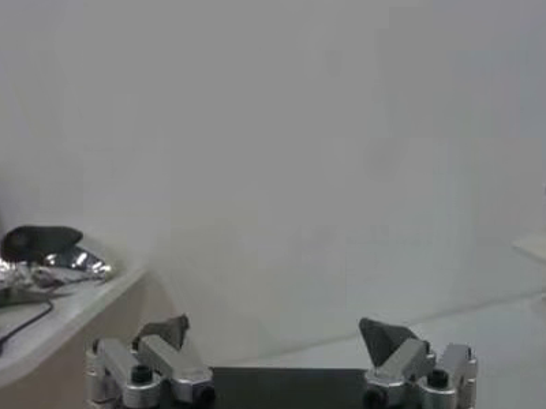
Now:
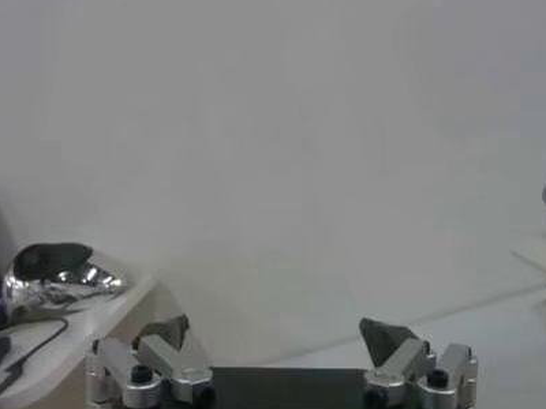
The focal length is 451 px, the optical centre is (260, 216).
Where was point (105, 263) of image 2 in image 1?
[96, 248]
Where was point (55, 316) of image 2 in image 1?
[41, 300]
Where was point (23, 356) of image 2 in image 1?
[4, 336]
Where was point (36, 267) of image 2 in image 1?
[24, 249]
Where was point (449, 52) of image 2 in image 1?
[455, 48]
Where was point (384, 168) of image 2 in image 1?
[383, 163]
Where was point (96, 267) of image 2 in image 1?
[86, 252]
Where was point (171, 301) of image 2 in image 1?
[162, 292]
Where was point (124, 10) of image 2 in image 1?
out of view
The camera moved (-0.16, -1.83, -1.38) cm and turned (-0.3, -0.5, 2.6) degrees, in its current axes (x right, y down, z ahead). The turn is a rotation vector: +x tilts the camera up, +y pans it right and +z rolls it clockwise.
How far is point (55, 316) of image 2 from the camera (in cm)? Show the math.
Match in image 1: (41, 300)
Lens distortion: small
Corrected for the turn = (41, 300) rotated by (0.3, 0.5, -2.6) degrees = (50, 307)
Shift in y = 307 - 316 = -9 px, too small to triangulate
Depth ~ 66.7 cm
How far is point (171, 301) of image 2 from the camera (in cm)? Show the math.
Match in image 1: (162, 292)
Lens distortion: small
Corrected for the turn = (162, 292) rotated by (0.3, 0.5, -2.6) degrees = (170, 294)
Shift in y = 294 - 301 = -7 px, too small to triangulate
Depth ~ 76.4 cm
